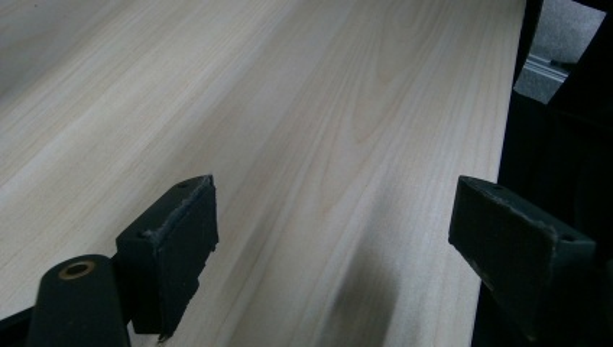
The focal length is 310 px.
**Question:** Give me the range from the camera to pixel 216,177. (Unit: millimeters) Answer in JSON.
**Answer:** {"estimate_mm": 137}

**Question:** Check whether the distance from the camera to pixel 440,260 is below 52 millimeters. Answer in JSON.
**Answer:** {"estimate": false}

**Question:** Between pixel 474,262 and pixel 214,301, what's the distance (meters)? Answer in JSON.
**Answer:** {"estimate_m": 0.09}

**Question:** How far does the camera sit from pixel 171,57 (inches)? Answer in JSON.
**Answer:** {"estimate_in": 7}

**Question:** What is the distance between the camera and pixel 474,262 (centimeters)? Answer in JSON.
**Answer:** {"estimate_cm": 8}

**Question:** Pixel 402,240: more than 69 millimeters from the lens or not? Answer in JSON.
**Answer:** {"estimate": true}

